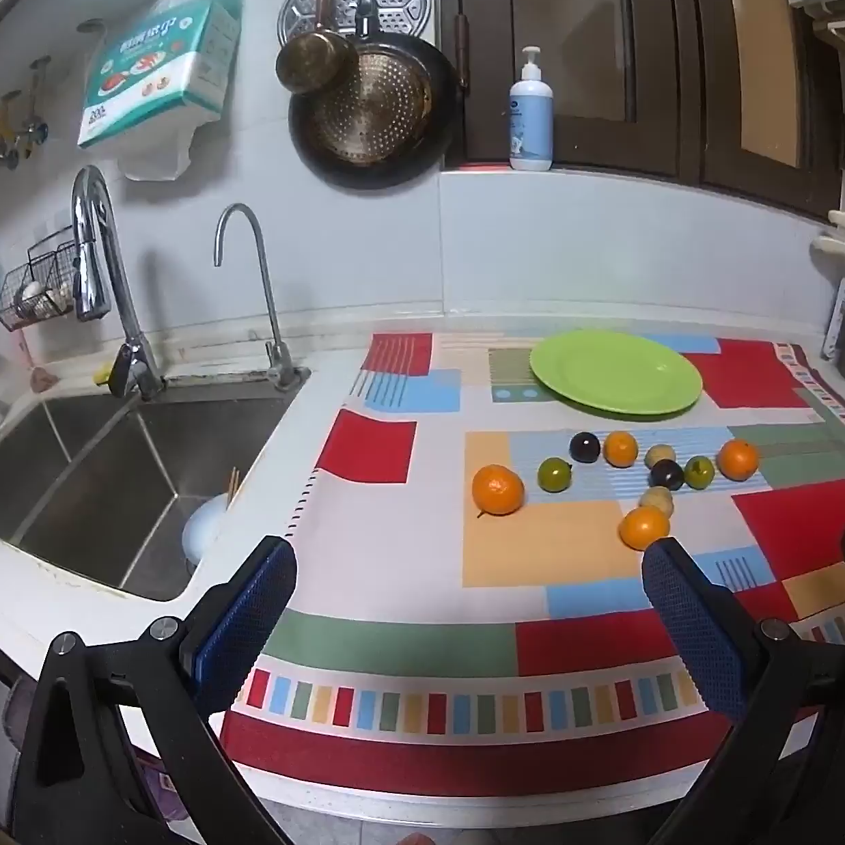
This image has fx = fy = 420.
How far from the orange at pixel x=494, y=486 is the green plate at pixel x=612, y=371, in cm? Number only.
28

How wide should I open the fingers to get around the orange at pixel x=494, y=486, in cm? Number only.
4

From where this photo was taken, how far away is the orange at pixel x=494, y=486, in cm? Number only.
30

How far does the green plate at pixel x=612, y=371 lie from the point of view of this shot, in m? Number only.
0.51

